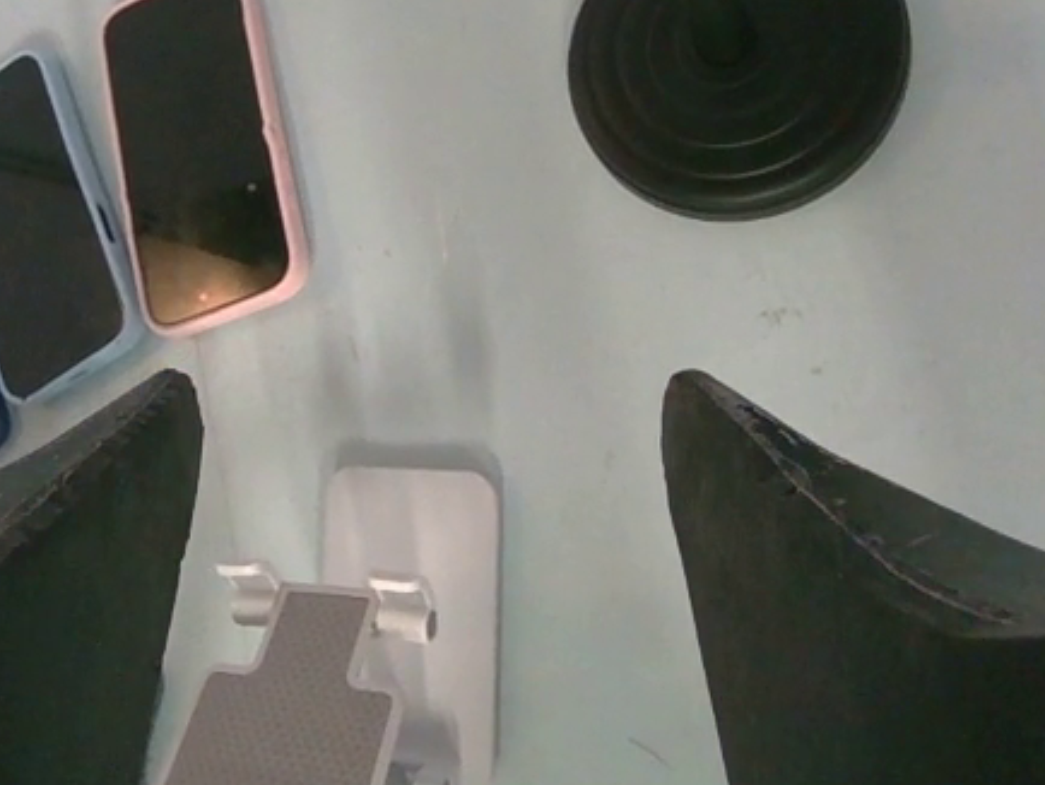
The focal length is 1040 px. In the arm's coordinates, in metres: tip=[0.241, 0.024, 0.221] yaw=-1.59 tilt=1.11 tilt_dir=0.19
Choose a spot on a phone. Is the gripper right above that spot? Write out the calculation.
Phone: pixel (208, 189)
Spot straight below the gripper: (686, 422)
Error right in the picture ≈ -0.182 m
Error up in the picture ≈ 0.097 m
Picture right, in the arm's axes = (cos(yaw), sin(yaw)) = (cos(-1.59), sin(-1.59)) = (-0.019, -1.000)
Picture up, in the arm's axes = (-sin(yaw), cos(yaw)) = (1.000, -0.019)
Move = error right × picture right + error up × picture up = -0.182 × (-0.019, -1.000) + 0.097 × (1.000, -0.019) = (0.100, 0.180) m
Goal = tip + move = (0.241, 0.024) + (0.100, 0.180) = (0.341, 0.204) m
Distance to move = √(0.100² + 0.180²) = 0.206 m
Lined up (within 0.02 m)? 0.206 ≥ 0.02, so no
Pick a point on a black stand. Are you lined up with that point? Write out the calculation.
Black stand: pixel (740, 56)
Spot straight below the gripper: (686, 422)
Error right in the picture ≈ 0.027 m
Error up in the picture ≈ 0.117 m
Picture right, in the arm's axes = (cos(yaw), sin(yaw)) = (cos(-1.59), sin(-1.59)) = (-0.019, -1.000)
Picture up, in the arm's axes = (-sin(yaw), cos(yaw)) = (1.000, -0.019)
Move = error right × picture right + error up × picture up = 0.027 × (-0.019, -1.000) + 0.117 × (1.000, -0.019) = (0.116, -0.029) m
Goal = tip + move = (0.241, 0.024) + (0.116, -0.029) = (0.357, -0.005) m
Distance to move = √(0.116² + (-0.029)²) = 0.120 m
Lined up (within 0.02 m)? 0.120 ≥ 0.02, so no
